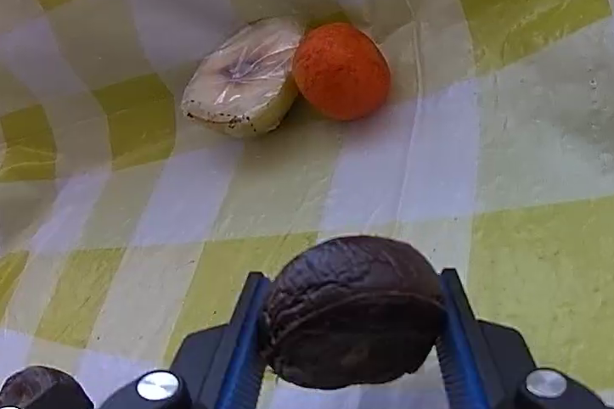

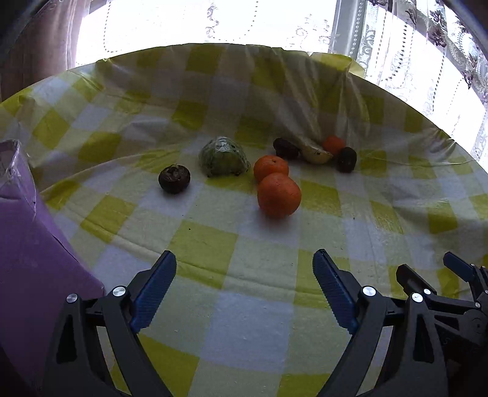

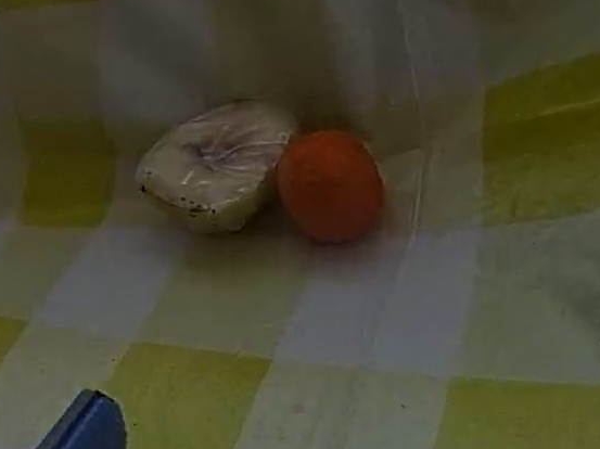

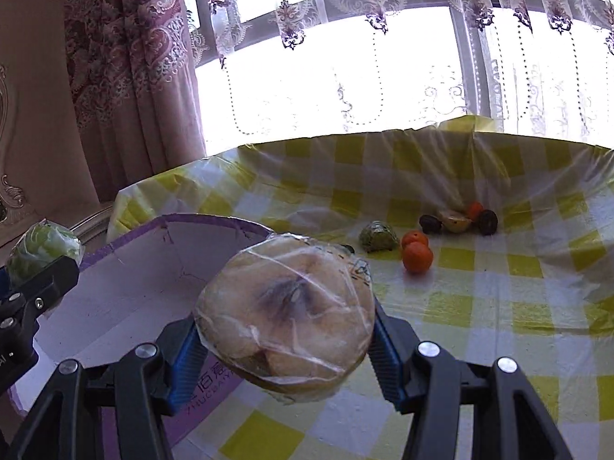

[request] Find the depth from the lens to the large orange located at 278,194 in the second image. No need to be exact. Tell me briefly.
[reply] It's about 17 cm away.
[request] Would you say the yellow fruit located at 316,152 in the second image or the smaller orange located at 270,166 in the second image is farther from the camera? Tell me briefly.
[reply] The more distant is the yellow fruit.
